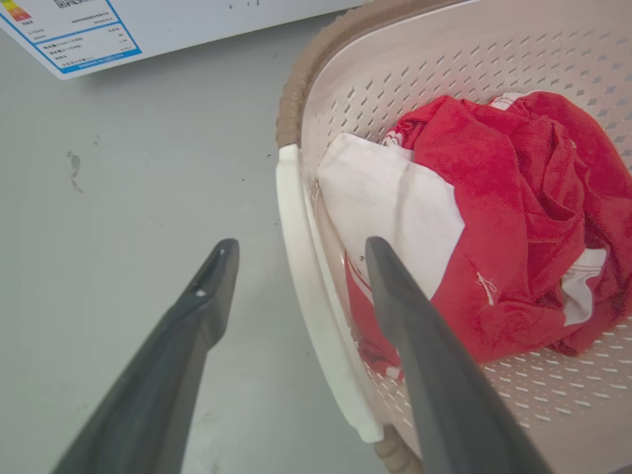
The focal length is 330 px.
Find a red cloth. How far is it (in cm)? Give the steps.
Pixel: (550, 199)
Edge pixels: (432, 102), (602, 330)
Size in pixels = √((602 − 432)² + (330 − 102)²) = 284 px
Physical size ≈ 20.6 cm
Depth = focal length × physical size ÷ size in pixels = 330 × 20.6 ÷ 284 = 23.9 cm
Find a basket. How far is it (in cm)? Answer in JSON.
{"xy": [623, 405], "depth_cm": 16.7}
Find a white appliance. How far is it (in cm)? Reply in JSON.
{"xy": [84, 37], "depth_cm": 26.5}
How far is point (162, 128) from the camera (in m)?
0.320
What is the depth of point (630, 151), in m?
0.252
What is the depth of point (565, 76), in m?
0.242
